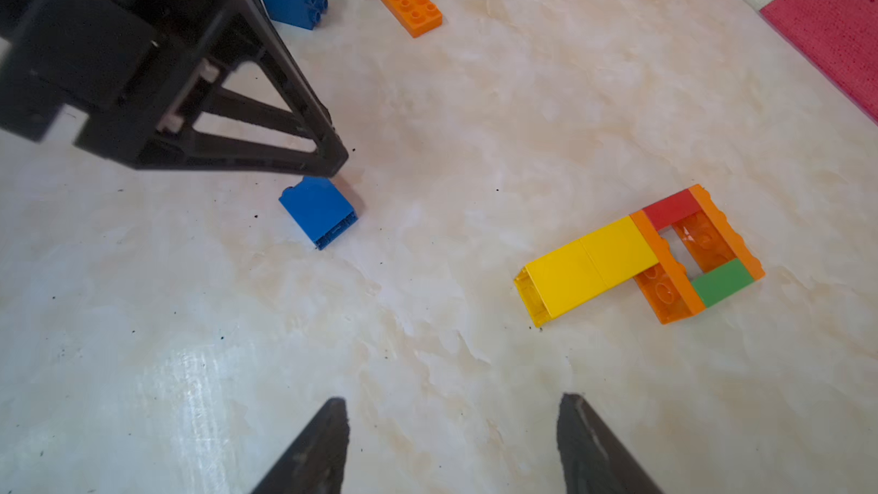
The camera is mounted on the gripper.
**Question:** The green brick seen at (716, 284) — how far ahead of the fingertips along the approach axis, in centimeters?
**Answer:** Along where the gripper points, the separation between its tips and the green brick seen at (716, 284) is 11.6 cm.

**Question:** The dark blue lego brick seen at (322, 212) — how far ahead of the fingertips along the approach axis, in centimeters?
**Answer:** Along where the gripper points, the separation between its tips and the dark blue lego brick seen at (322, 212) is 14.6 cm.

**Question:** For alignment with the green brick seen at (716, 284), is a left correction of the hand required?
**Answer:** No

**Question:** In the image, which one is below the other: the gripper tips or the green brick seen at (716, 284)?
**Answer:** In the image, the gripper tips are below the green brick seen at (716, 284).

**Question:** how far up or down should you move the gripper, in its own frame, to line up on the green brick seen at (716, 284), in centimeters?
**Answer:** The up/down move of the end effector in its own frame that lines it up with the green brick seen at (716, 284) is 4.6 cm down.

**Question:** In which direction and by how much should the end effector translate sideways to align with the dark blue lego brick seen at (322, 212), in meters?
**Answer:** The lateral offset of the dark blue lego brick seen at (322, 212) from the gripper fingertips is 0.084 m to the left.

